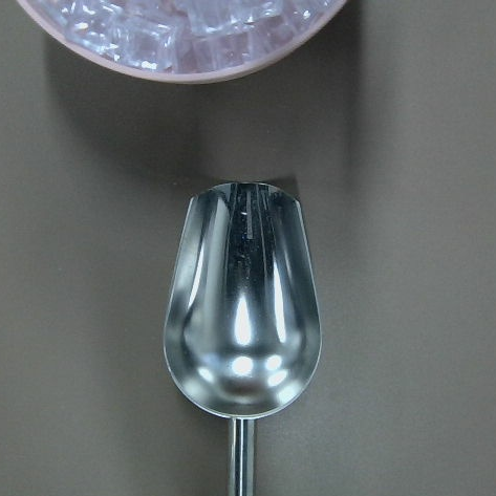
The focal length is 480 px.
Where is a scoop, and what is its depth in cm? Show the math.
Pixel: (241, 332)
Edges: (164, 342), (320, 342)
Size in the image = 320 − 164 = 156 px
Physical size ≈ 9.7 cm
Distance = focal length × physical size / size in the image = 480 × 9.7 / 156 = 29.8 cm
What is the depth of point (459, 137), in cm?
31.9
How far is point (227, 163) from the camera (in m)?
0.322
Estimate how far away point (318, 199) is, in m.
0.324
